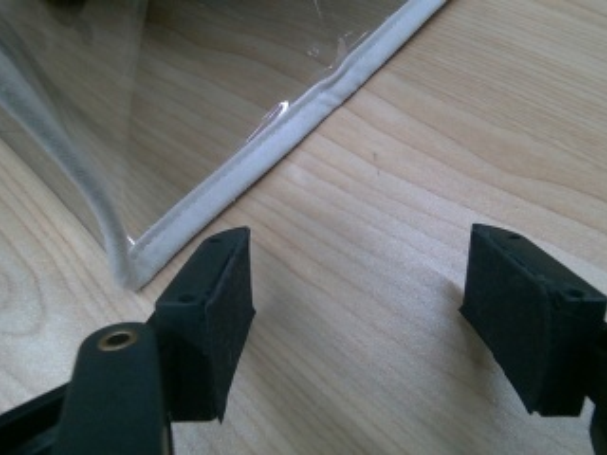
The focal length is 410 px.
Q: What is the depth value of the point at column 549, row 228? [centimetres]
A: 11.6
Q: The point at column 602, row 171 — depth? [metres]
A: 0.125
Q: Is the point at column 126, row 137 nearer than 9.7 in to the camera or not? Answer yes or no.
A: yes
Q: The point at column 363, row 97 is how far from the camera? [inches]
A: 5.9
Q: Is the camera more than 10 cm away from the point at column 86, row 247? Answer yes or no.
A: yes
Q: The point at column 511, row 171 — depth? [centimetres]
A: 12.8
